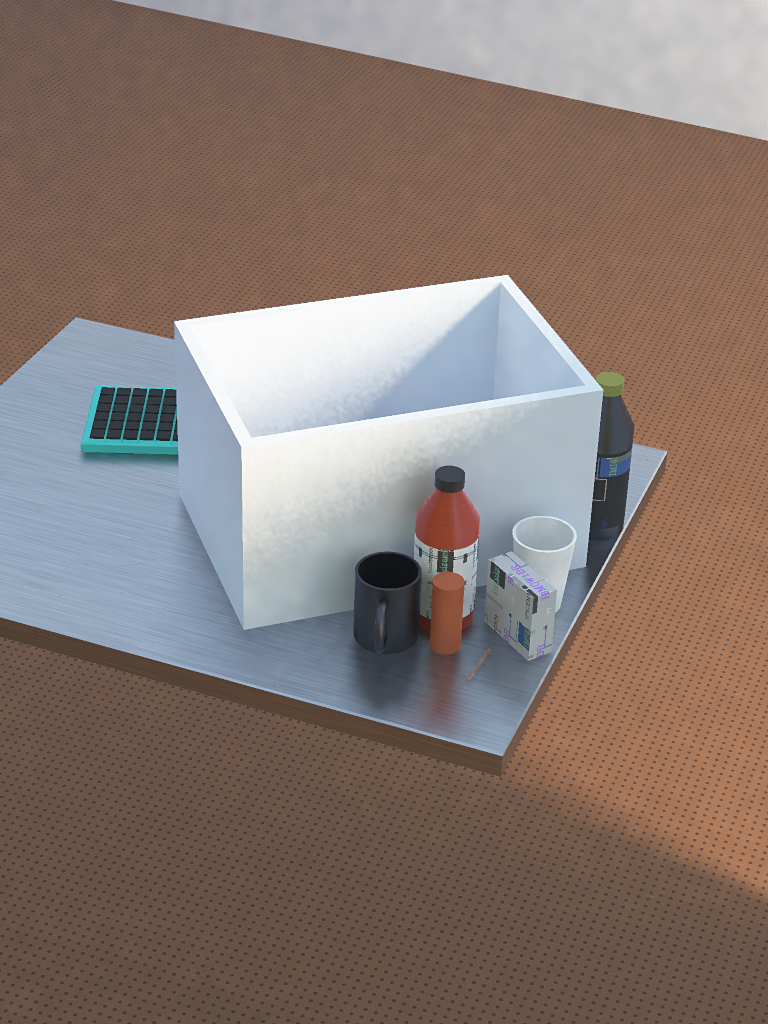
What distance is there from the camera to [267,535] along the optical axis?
2.09 meters

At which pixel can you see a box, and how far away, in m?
(520, 605), 2.094 m

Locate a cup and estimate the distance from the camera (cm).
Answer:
(546, 549), 218.8 cm

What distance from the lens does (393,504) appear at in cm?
212.0

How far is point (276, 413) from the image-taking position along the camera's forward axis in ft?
7.59

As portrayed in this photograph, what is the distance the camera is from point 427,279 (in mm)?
4262

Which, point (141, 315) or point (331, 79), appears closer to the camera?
point (141, 315)

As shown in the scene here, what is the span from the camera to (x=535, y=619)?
6.846ft

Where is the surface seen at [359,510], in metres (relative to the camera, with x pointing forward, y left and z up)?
(2.110, 0.025, 0.002)

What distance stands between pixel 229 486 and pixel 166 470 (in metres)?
0.30

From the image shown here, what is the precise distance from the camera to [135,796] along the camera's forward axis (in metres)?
2.95

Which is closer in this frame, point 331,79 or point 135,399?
point 135,399

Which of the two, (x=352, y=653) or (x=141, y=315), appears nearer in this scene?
(x=352, y=653)

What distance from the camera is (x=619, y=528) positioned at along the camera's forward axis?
2.30 metres

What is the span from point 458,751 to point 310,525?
274 millimetres

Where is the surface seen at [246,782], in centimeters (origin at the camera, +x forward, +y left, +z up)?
(298.1, 19.5, -38.3)

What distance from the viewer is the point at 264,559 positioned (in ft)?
6.90

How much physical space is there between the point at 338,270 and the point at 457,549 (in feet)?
7.42

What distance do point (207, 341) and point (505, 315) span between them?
33.5cm
